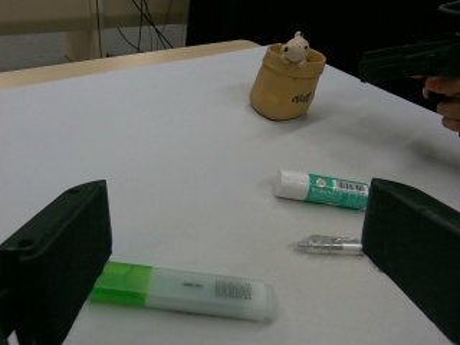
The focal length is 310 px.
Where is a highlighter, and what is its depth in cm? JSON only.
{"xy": [186, 288], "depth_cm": 19.5}
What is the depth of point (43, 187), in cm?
26.0
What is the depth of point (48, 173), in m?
0.27
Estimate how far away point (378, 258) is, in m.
0.09
